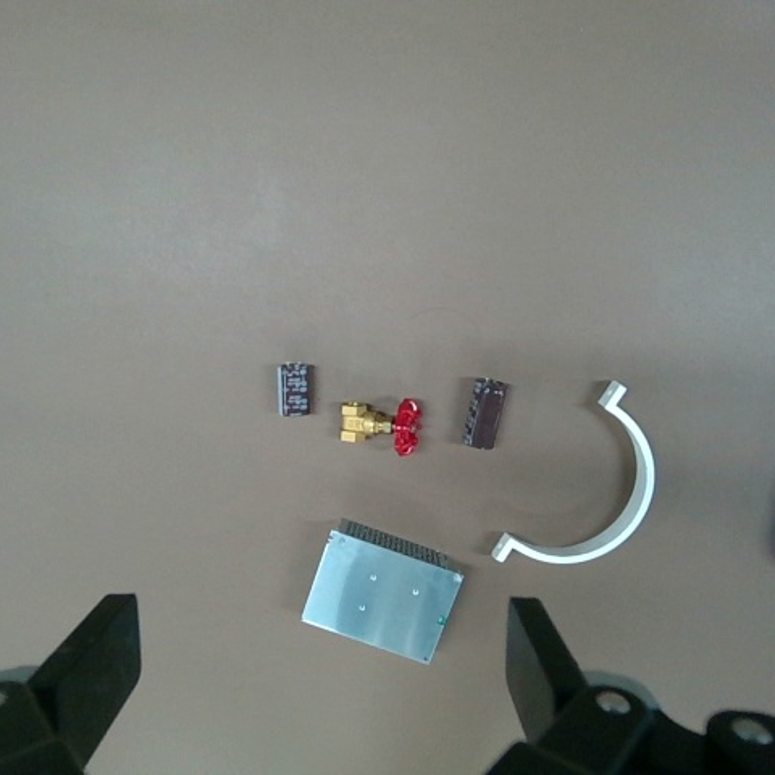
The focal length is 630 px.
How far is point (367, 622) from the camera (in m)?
0.592
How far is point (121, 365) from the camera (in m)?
0.609
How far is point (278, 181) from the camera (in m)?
0.571
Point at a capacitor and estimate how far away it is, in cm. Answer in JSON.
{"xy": [486, 415], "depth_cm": 56.8}
